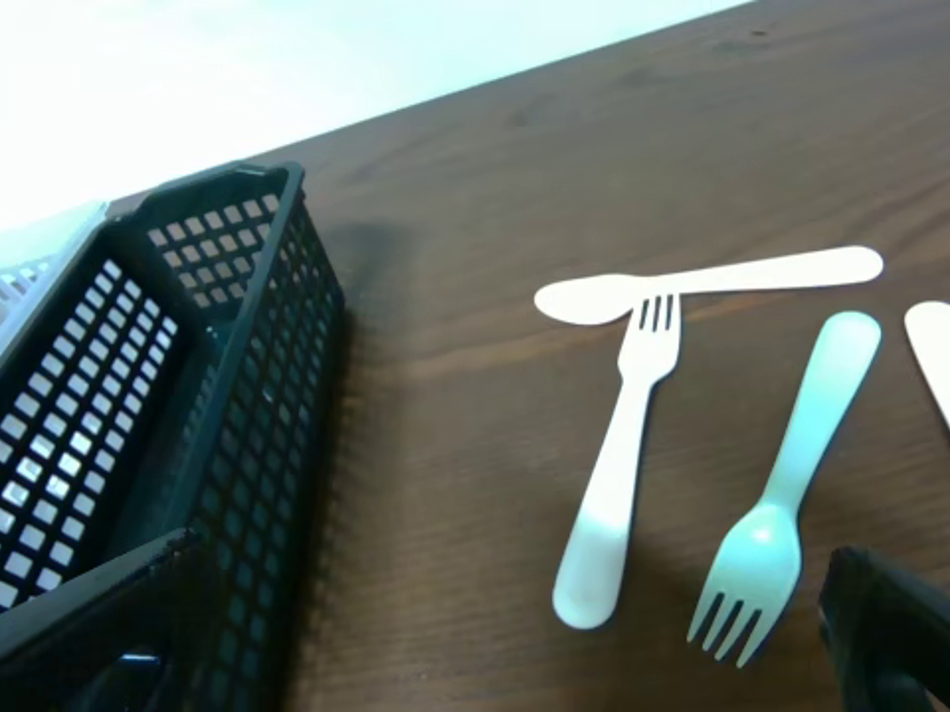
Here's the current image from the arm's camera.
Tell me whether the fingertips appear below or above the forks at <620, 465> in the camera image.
below
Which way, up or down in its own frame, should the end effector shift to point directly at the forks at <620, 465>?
down
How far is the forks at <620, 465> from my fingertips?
roughly 0.170 m
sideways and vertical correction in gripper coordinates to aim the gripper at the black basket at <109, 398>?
0.208 m to the left and 0.084 m down
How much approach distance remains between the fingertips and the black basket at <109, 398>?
roughly 0.211 m
